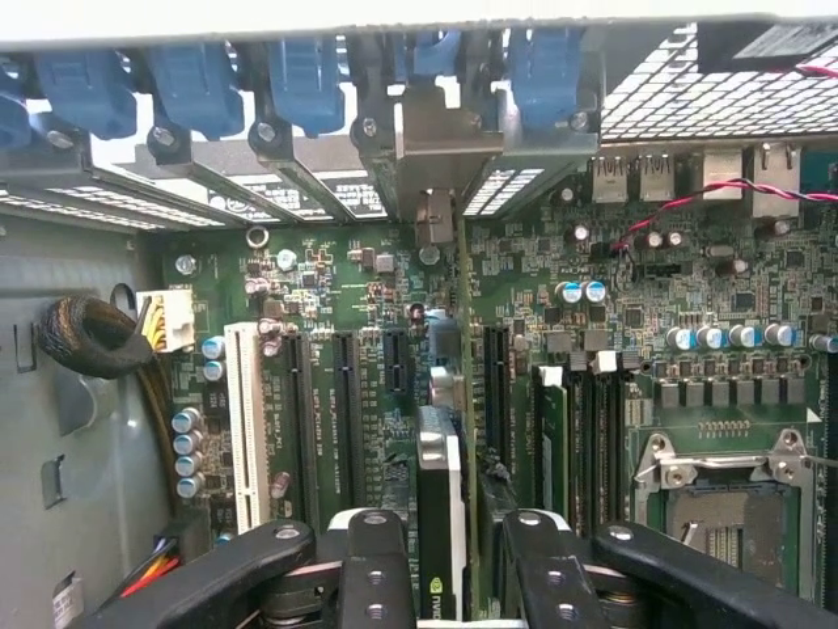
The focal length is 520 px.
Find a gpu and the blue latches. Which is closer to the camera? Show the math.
Gpu: at (440, 492), depth ≈ 13.7 cm
Blue latches: at (308, 77), depth ≈ 8.7 cm
Comparison: 8.7 < 13.7
Answer: blue latches
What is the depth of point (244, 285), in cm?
21.1
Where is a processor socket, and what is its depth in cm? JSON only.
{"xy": [719, 492], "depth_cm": 21.5}
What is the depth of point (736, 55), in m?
0.077
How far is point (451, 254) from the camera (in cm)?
21.0
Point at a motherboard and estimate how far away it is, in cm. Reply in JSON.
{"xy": [329, 294], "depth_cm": 21.3}
